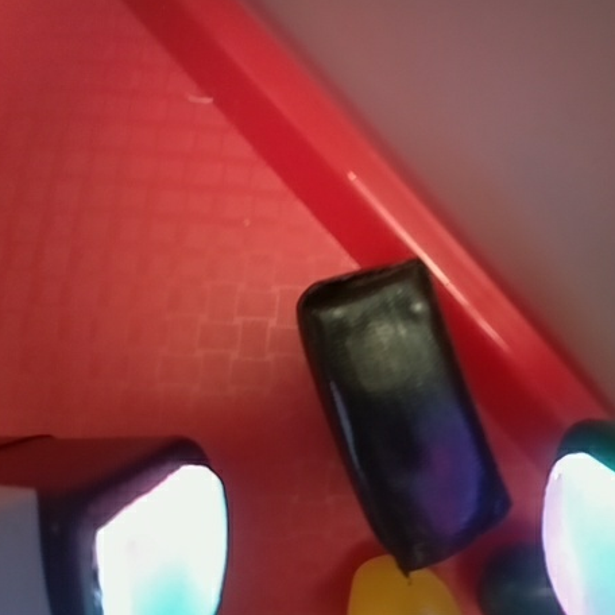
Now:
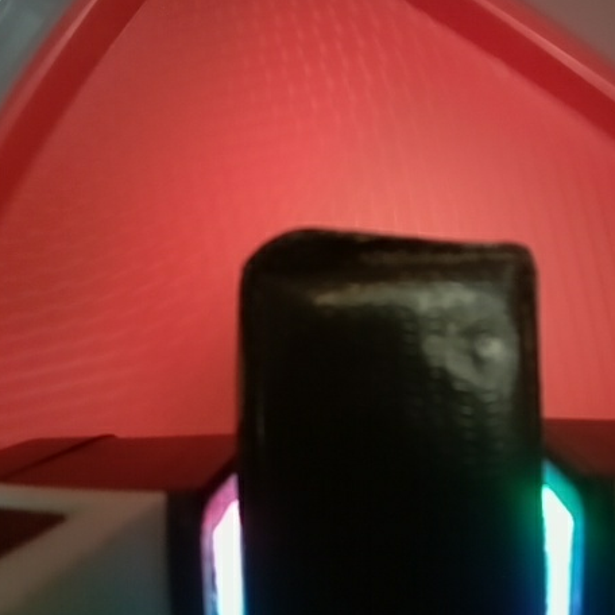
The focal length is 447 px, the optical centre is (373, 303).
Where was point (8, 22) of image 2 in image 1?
out of view
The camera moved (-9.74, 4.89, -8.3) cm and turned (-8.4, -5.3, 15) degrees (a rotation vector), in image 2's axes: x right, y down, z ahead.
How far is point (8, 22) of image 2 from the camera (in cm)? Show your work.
Match in image 1: out of view, so can't triangulate
Depth by eye ~ 18.5 cm
